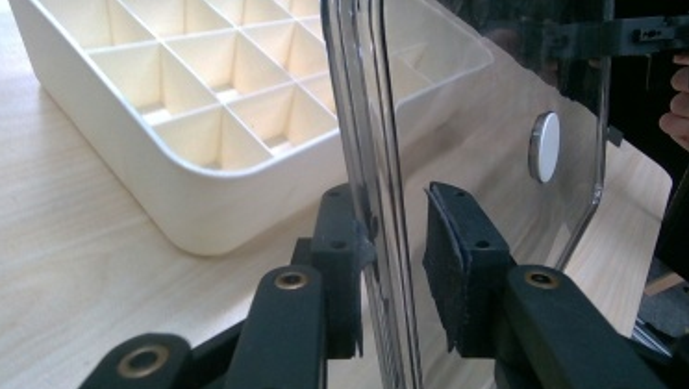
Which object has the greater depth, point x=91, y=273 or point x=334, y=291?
point x=91, y=273
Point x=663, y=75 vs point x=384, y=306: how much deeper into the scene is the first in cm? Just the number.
22.0
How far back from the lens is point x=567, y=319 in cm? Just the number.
6.0
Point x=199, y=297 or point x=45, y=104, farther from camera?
point x=45, y=104
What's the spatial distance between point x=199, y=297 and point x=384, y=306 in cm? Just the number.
14.8
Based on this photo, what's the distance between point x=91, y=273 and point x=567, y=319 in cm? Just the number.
20.9
